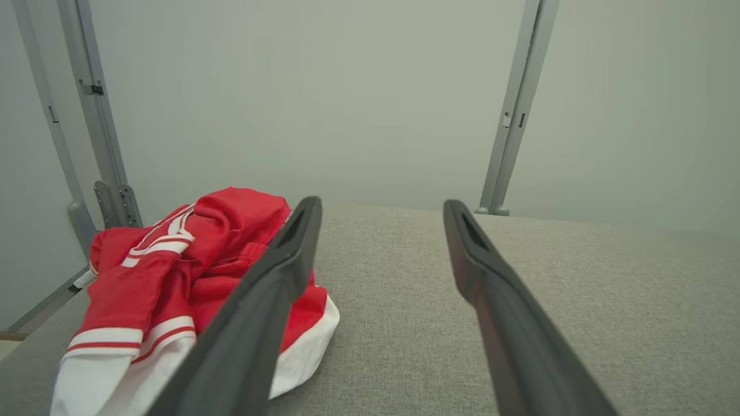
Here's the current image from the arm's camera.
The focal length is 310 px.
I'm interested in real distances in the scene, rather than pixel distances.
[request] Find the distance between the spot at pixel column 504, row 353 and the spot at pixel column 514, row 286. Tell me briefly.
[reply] ~17 millimeters
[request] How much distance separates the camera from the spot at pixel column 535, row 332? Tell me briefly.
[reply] 66 millimeters, roughly.
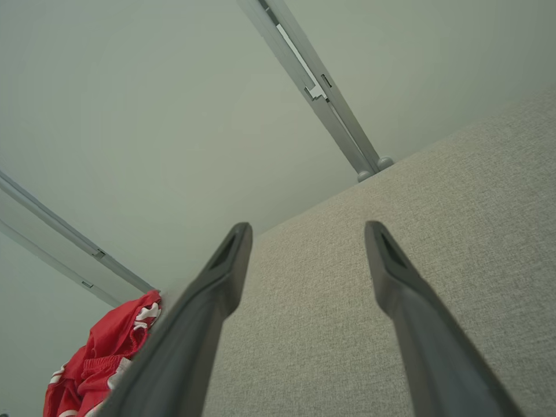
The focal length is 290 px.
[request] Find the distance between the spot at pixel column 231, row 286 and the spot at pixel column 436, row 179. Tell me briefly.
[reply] ~320 millimeters
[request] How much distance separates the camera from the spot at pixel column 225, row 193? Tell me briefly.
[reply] 797 millimeters, roughly.
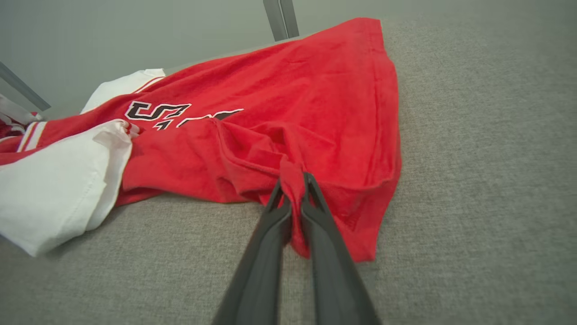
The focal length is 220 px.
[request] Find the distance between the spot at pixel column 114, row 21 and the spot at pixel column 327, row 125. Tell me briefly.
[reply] ~710 millimeters
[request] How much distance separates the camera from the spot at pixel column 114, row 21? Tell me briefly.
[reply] 554 millimeters, roughly.
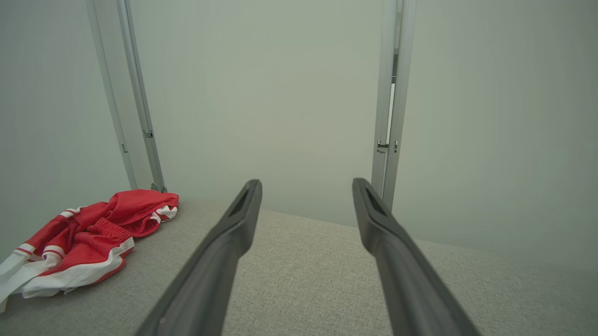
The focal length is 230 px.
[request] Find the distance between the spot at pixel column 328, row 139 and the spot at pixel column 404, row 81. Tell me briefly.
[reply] ~245 millimeters
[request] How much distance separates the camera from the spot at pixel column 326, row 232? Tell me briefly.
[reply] 446 millimeters, roughly.
